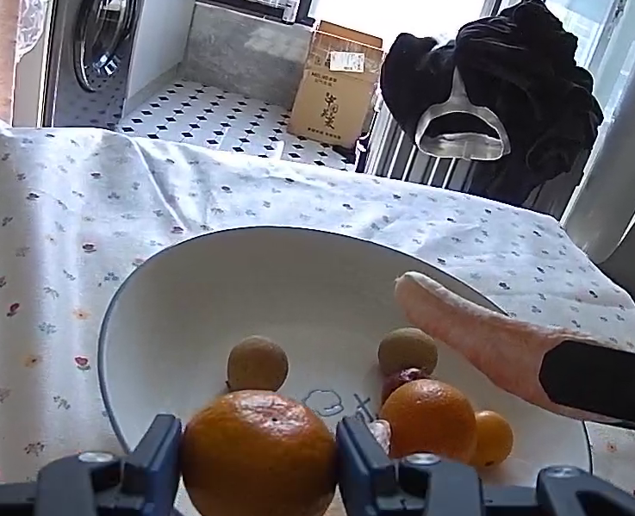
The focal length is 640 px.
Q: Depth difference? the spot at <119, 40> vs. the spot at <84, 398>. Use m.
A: 1.63 m
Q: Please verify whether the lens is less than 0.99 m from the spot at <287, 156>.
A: no
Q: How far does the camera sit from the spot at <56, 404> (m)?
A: 0.23 m
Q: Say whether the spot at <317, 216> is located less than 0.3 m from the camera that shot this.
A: no
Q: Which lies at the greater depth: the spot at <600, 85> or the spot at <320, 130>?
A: the spot at <320, 130>
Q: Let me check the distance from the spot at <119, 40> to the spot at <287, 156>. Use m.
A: 0.75 m
